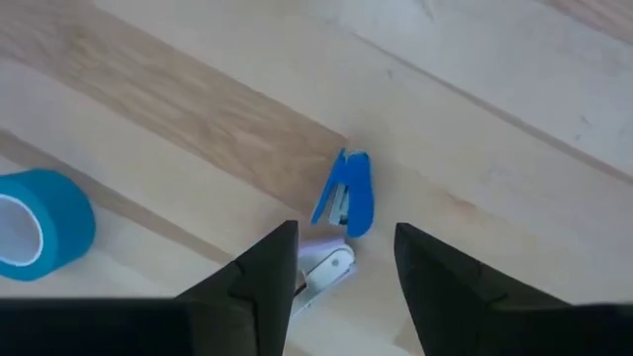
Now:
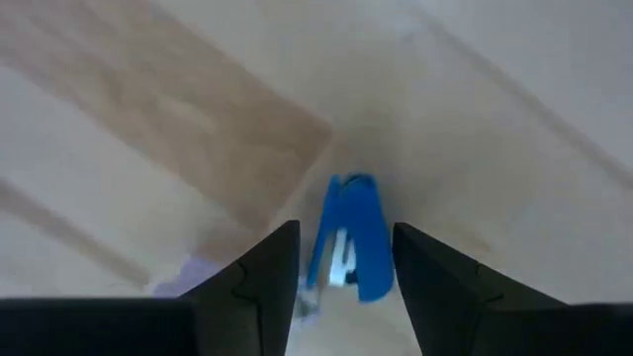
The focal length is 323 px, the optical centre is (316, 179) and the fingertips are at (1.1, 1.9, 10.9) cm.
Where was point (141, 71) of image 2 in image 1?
[221, 117]
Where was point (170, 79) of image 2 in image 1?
[240, 120]
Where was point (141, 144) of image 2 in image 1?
[224, 165]
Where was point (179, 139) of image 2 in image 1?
[248, 159]
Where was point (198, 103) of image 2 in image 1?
[259, 133]
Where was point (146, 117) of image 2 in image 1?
[226, 146]
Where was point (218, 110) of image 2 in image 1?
[273, 136]
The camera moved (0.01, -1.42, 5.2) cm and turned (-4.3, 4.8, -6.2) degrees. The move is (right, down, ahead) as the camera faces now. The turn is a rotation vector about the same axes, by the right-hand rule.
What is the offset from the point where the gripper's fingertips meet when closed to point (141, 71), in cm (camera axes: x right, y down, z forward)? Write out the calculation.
Match in image 1: (221, 117)
Lens distortion: small
With the camera's turn undone = (221, 117) rotated by (4.3, -4.8, 6.2) degrees = (198, 77)
Shift in x = 198 − 141 = 57 px
Pixels from centre = 198 − 316 = -118 px
Depth = (focal length × move right − pixels from centre × move ahead) / shift = (323 × 0.01 − (-118) × 5.2) / 57 = (3.23 − (-613.6)) / 57 = 616.83 / 57 = 10.8 cm
Right of the camera = (x − centre x) × depth / focal length = (141 − 316) × 10.8 / 323 = -5.9 cm
Down from the camera = (y − centre y) × depth / focal length = (71 − 179) × 10.8 / 323 = -3.6 cm
From the fingertips = (right, down, depth) − fingertips = (-5.9, -3.6, 10.8) − (1.1, 1.9, 10.9) = (-7.0, -5.5, -0.1) cm
If I closed now, would that point be between the fingertips? no
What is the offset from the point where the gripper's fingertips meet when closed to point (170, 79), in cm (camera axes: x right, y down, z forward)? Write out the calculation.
Match in image 1: (240, 120)
Lens distortion: small
With the camera's turn undone = (240, 120) rotated by (4.3, -4.8, 6.2) degrees = (218, 83)
Shift in x = 218 − 170 = 48 px
Pixels from centre = 218 − 316 = -98 px
Depth = (focal length × move right − pixels from centre × move ahead) / shift = (323 × 0.01 − (-98) × 5.2) / 48 = (3.23 − (-509.6)) / 48 = 512.83 / 48 = 10.7 cm
Right of the camera = (x − centre x) × depth / focal length = (170 − 316) × 10.7 / 323 = -4.8 cm
Down from the camera = (y − centre y) × depth / focal length = (79 − 179) × 10.7 / 323 = -3.3 cm
From the fingertips = (right, down, depth) − fingertips = (-4.8, -3.3, 10.7) − (1.1, 1.9, 10.9) = (-5.9, -5.2, -0.2) cm
If I closed now, would that point be between the fingertips? no
